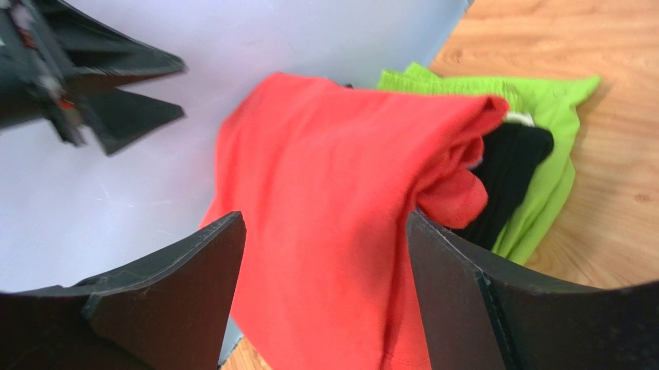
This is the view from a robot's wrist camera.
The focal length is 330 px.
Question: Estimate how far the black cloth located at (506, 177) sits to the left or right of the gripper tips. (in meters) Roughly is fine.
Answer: 0.12 m right

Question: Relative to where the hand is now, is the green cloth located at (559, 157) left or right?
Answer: right

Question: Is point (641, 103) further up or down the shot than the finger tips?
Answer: up

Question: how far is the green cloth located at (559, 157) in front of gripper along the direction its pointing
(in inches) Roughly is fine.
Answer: 4 in

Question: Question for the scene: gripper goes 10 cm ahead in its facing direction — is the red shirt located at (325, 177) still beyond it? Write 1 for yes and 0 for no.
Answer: 0

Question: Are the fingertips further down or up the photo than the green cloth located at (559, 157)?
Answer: down

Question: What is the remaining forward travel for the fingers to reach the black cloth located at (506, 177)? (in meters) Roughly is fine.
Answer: 0.06 m

